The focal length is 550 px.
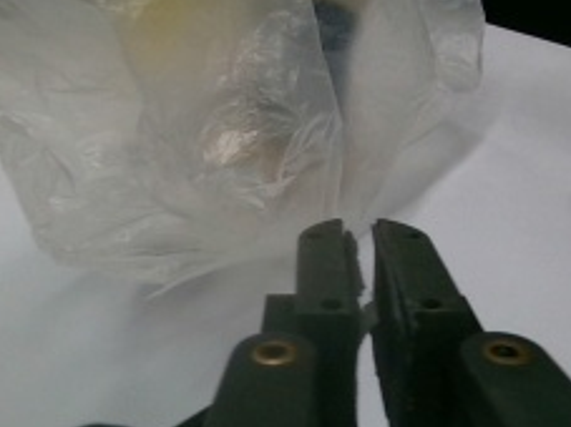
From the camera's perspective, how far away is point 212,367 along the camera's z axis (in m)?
0.236

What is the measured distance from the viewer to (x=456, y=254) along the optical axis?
289 mm

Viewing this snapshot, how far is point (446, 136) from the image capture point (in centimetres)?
39.3

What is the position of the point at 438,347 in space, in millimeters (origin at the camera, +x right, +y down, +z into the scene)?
(22, 19, 75)

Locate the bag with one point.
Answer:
[189, 94]

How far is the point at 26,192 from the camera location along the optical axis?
0.601 ft

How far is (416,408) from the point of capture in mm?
76

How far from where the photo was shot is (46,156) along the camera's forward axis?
7.11 inches

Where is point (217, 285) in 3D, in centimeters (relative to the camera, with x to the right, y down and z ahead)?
(-3.4, 3.6, 27.6)

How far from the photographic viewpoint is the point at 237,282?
0.279m

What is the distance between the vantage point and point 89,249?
0.631 ft
